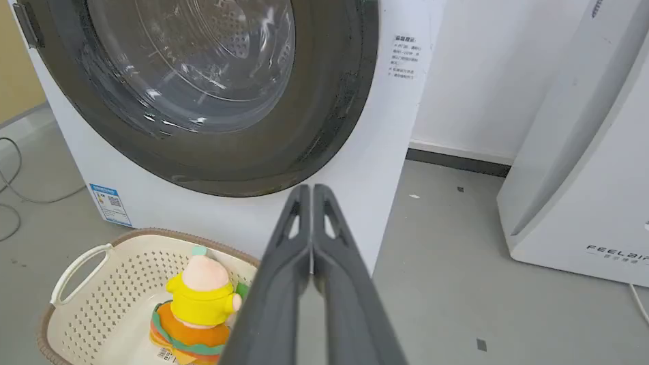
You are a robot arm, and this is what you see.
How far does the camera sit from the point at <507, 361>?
59.6 centimeters
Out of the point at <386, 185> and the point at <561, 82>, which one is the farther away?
The point at <561, 82>
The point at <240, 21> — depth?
42.7 centimeters
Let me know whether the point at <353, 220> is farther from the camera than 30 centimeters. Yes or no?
Yes
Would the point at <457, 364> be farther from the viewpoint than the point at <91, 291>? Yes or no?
Yes
